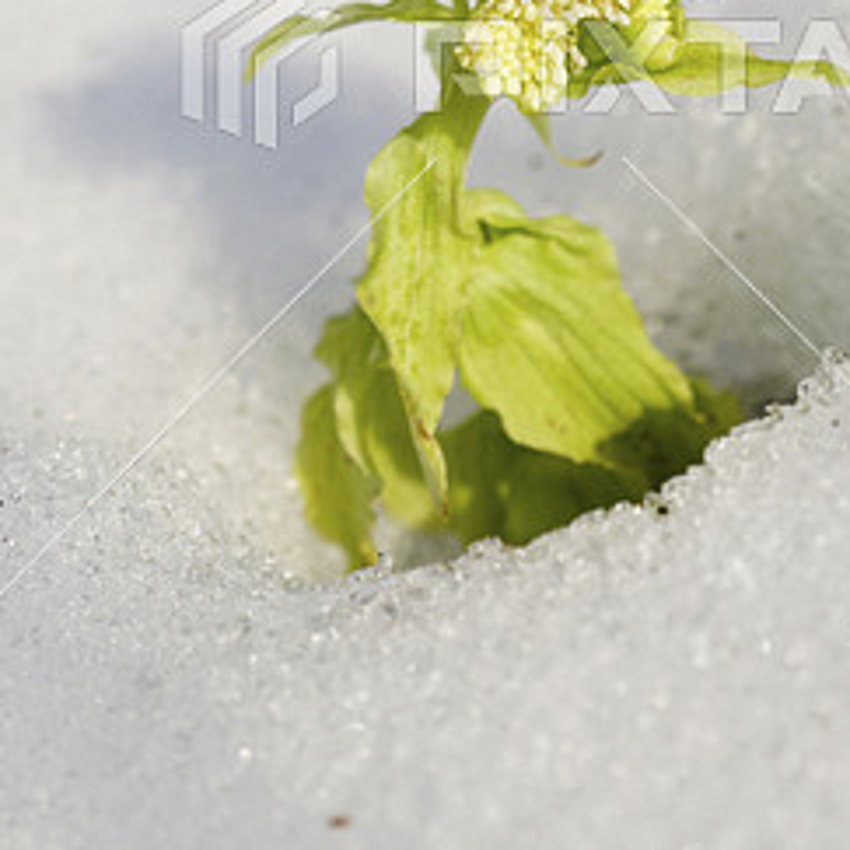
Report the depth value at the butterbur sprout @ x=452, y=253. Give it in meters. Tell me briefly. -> The butterbur sprout @ x=452, y=253 is at a depth of 0.47 m.
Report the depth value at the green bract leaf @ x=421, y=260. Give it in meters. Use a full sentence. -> The green bract leaf @ x=421, y=260 is at a depth of 0.47 m.
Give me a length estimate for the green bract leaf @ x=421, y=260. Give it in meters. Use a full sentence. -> The physical length of the green bract leaf @ x=421, y=260 comes to roughly 0.07 m.
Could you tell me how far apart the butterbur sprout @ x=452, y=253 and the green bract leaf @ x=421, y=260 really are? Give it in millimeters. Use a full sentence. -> Measured in 3D, the distance from the butterbur sprout @ x=452, y=253 to the green bract leaf @ x=421, y=260 is 5 mm.
